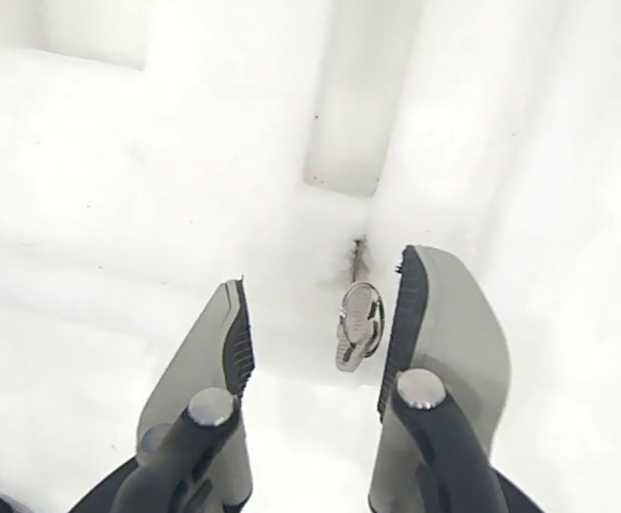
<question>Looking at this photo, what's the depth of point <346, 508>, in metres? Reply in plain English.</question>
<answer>The depth of point <346, 508> is 0.22 m.</answer>
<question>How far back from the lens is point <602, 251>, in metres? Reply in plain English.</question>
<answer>The depth of point <602, 251> is 0.16 m.</answer>
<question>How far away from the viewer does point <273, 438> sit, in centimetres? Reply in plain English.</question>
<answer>The z-distance from the camera to point <273, 438> is 21 cm.</answer>
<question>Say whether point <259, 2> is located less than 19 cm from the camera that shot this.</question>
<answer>yes</answer>
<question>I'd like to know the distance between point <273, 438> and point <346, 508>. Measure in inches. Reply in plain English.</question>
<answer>The Euclidean distance from point <273, 438> to point <346, 508> measures 2 in.</answer>
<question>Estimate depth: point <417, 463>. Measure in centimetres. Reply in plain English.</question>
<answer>Relative to the camera, point <417, 463> sits at a depth of 8 cm.</answer>
